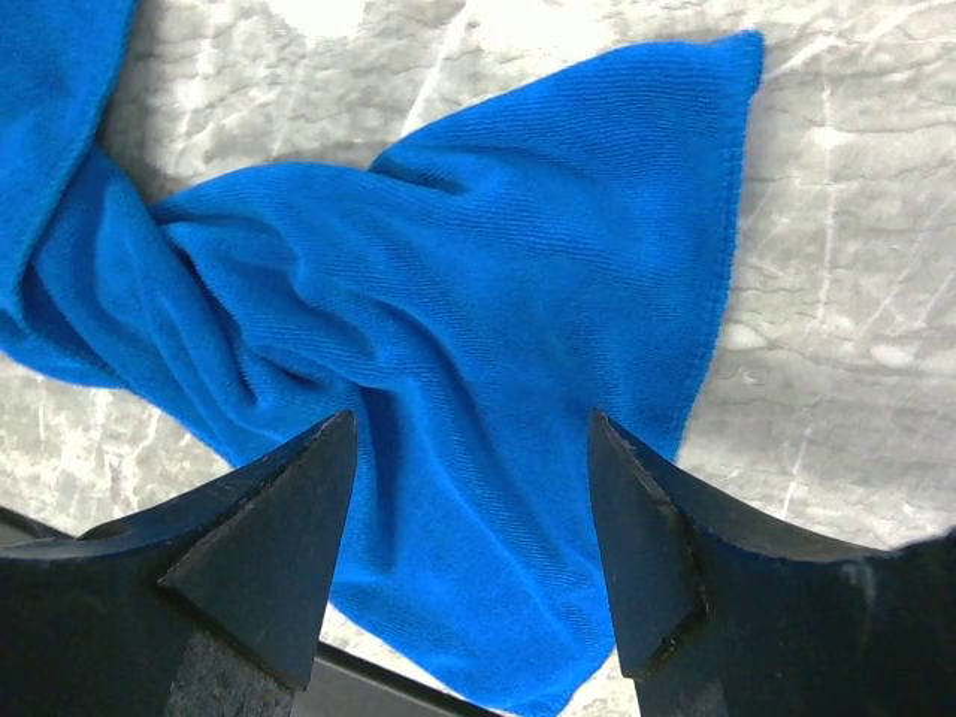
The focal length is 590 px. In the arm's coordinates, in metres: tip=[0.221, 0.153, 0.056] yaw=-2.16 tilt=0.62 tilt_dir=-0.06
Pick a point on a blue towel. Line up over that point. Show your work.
Blue towel: pixel (519, 272)
Where the gripper would land: (520, 369)
Gap right in the picture ~ 0.003 m
Gap up in the picture ~ 0.033 m
Picture right, in the arm's axes = (cos(yaw), sin(yaw)) = (cos(-2.16), sin(-2.16)) = (-0.556, -0.831)
Picture up, in the arm's axes = (-sin(yaw), cos(yaw)) = (0.831, -0.556)
Move = gap right * picture right + gap up * picture up = 0.003 * (-0.556, -0.831) + 0.033 * (0.831, -0.556) = (0.026, -0.021) m
Target = tip + move = (0.221, 0.153) + (0.026, -0.021) = (0.247, 0.132) m
Distance to move = sqrt(0.026**2 + (-0.021)**2) = 0.033 m
Lined up before the move (within 0.02 m)? 0.033 >= 0.02, so no
